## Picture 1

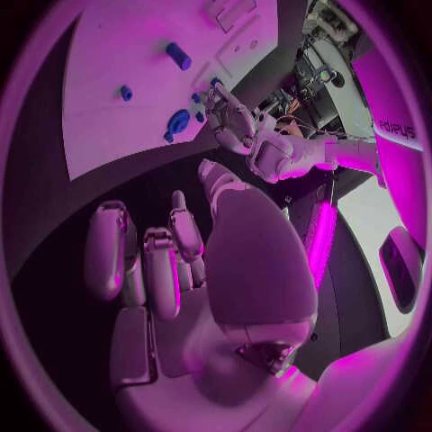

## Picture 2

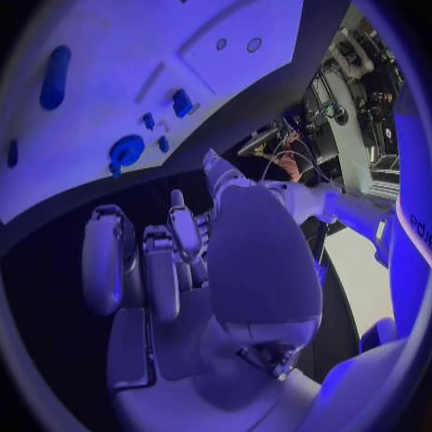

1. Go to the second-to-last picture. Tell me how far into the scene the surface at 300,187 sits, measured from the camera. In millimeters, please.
2075 millimeters
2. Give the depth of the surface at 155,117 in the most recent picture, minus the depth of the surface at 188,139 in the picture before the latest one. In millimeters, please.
-240 millimeters
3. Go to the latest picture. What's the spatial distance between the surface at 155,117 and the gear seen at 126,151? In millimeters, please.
64 millimeters
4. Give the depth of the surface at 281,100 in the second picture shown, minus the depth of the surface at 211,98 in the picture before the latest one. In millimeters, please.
70 millimeters
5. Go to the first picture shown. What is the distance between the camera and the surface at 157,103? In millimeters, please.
168 millimeters
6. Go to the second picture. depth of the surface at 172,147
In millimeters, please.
281 millimeters
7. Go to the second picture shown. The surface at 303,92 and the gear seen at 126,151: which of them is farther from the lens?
The surface at 303,92
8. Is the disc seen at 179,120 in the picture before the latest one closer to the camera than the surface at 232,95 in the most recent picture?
No
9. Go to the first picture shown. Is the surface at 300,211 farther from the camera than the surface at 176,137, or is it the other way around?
The surface at 300,211
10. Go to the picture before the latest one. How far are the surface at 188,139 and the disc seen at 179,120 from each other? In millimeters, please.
154 millimeters
